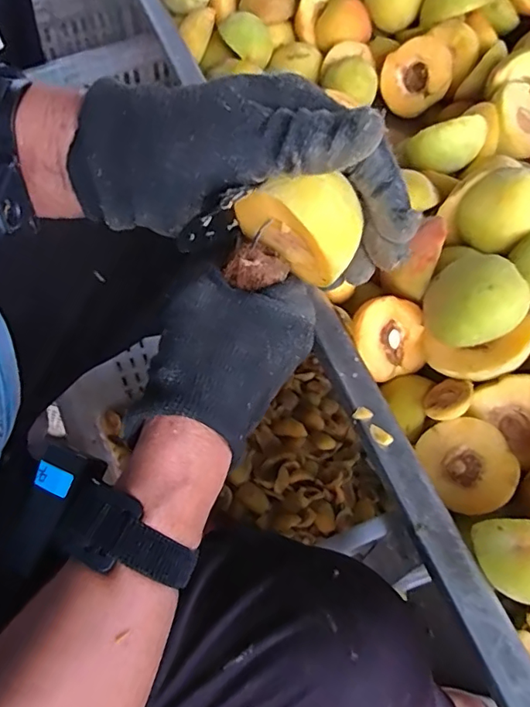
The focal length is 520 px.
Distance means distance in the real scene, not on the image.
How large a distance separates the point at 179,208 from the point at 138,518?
0.507ft

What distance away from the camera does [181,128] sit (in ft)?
0.81

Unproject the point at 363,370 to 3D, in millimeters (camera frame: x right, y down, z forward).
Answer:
(62, 13, 345)

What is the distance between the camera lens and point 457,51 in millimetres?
547

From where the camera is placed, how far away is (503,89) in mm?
497

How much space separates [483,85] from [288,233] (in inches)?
14.35

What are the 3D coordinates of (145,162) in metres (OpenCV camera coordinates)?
(-0.057, -0.089, 0.252)

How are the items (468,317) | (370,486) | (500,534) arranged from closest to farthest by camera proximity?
1. (500,534)
2. (468,317)
3. (370,486)

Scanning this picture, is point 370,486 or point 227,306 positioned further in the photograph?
point 370,486

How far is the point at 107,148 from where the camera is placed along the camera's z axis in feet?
0.83

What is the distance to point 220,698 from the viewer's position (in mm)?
250

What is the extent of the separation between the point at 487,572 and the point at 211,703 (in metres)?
0.16

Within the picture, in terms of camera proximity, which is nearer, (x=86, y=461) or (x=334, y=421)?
(x=86, y=461)

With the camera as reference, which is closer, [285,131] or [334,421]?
[285,131]

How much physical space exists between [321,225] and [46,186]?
143 mm

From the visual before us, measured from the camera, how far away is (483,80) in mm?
533

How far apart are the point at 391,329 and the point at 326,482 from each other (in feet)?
1.23

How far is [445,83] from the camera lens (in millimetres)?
544

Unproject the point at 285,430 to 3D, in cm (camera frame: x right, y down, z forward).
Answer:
(2.6, 10.7, 71.2)

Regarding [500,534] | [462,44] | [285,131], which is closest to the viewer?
[285,131]

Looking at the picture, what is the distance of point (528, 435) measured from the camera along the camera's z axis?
34.4 centimetres

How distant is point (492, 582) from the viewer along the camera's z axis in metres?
0.28

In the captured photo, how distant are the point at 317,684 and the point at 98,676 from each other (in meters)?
0.11
